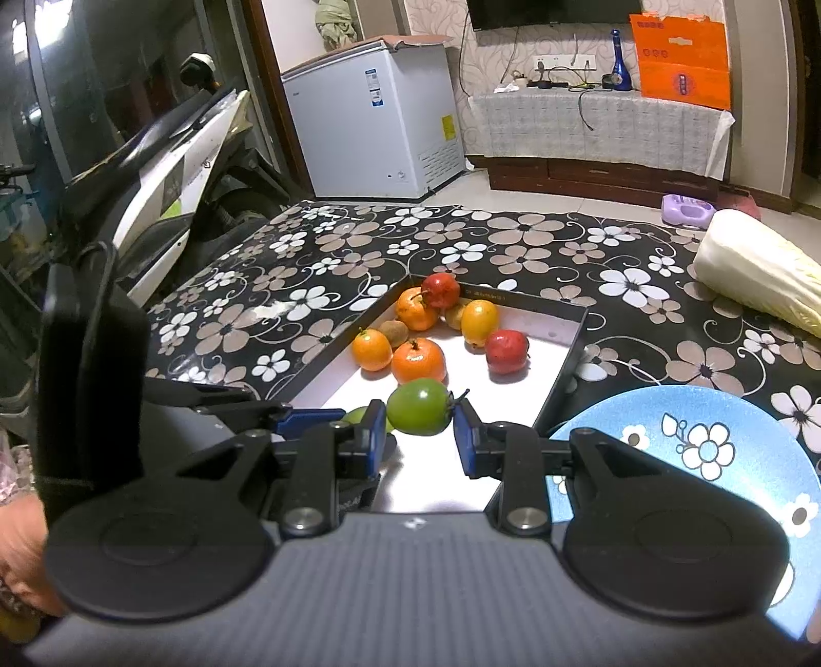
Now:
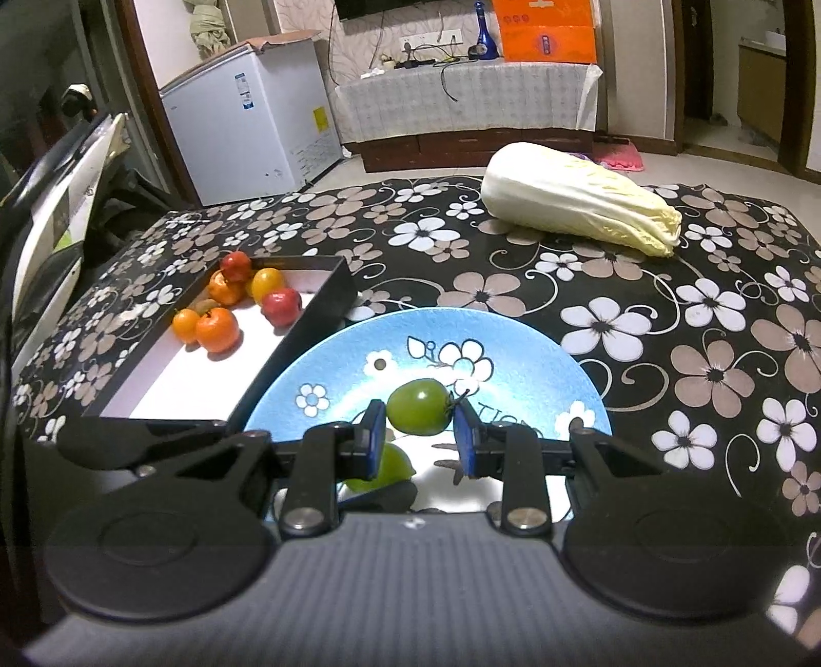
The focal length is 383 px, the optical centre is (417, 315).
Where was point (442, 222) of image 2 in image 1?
[647, 276]
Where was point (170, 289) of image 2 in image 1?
[322, 291]
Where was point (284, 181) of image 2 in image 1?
[407, 185]
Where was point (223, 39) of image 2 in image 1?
[350, 32]
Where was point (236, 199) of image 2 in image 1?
[353, 195]
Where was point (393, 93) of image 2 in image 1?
[528, 112]
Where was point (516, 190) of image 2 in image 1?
[736, 263]
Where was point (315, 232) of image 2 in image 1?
[506, 259]
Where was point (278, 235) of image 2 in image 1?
[459, 254]
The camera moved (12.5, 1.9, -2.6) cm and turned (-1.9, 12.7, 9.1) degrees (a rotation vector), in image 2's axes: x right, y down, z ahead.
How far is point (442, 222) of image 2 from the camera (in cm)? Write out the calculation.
In image 1: (647, 276)
Lens distortion: too large to triangulate
Depth ~ 42.3 cm
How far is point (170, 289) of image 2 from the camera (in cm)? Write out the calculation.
In image 1: (322, 291)
Lens distortion: too large to triangulate
Depth ~ 44.9 cm
